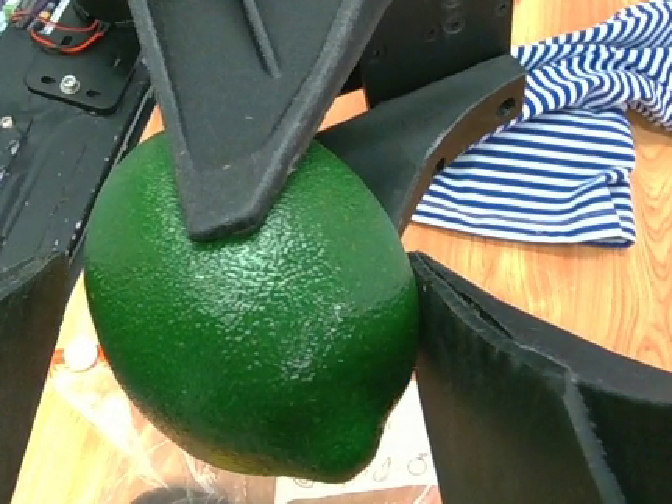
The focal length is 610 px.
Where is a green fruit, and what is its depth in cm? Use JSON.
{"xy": [259, 347], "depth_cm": 10.2}
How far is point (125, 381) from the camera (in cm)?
11.5
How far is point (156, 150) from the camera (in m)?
0.12
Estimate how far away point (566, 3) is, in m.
0.54
